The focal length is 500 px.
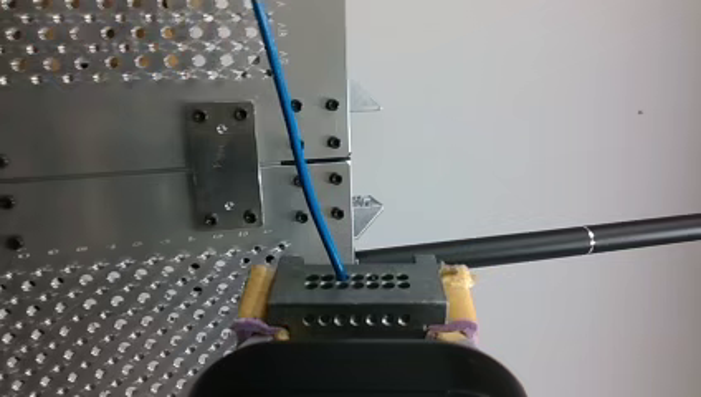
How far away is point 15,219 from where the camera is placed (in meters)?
0.36

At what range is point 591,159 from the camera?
0.94 metres

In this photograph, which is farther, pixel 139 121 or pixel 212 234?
pixel 212 234

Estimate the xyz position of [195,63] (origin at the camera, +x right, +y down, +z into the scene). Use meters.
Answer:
(-0.116, -0.111, 0.371)

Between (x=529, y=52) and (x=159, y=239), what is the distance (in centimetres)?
70.8

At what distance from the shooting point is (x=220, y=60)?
0.38 m

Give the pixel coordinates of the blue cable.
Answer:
(298, 149)

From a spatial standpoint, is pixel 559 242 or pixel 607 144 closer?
pixel 559 242

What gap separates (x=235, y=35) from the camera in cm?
37.4

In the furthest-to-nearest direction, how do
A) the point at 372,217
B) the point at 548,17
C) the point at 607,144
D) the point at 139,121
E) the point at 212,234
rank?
the point at 607,144 → the point at 548,17 → the point at 372,217 → the point at 212,234 → the point at 139,121

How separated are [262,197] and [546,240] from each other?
29.3cm

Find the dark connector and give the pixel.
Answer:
(354,296)

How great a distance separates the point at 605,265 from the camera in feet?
3.26

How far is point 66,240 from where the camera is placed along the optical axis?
377 millimetres

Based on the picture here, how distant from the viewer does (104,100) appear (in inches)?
14.27

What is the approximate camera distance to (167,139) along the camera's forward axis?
1.239ft

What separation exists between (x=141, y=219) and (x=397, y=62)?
0.53m

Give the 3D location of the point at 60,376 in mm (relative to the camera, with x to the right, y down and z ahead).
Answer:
(-232, 130, 396)
